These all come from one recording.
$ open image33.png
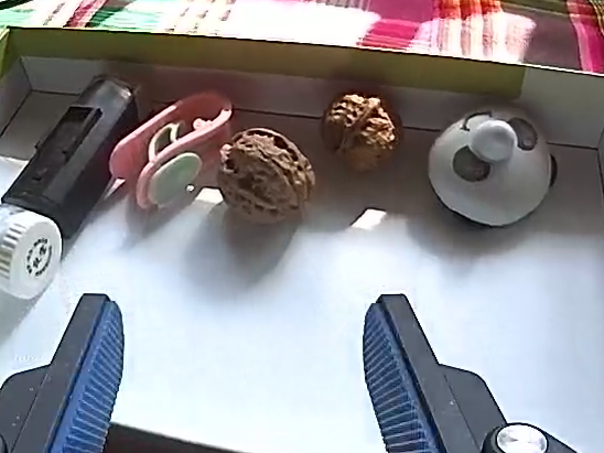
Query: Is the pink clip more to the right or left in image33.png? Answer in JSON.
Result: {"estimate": "left"}
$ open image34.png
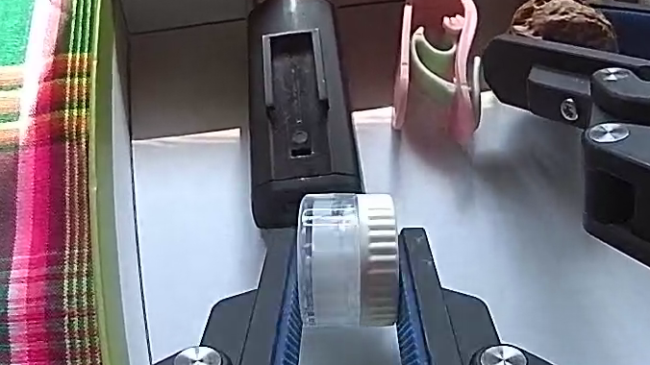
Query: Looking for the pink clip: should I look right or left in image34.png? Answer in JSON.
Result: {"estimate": "right"}
